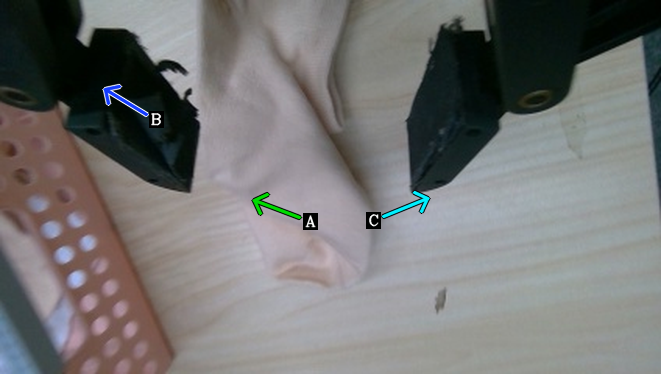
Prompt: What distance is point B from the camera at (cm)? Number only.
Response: 6.8

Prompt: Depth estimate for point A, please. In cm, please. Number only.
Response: 18.7

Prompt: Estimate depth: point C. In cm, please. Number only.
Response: 17.9

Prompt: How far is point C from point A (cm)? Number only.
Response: 9.4

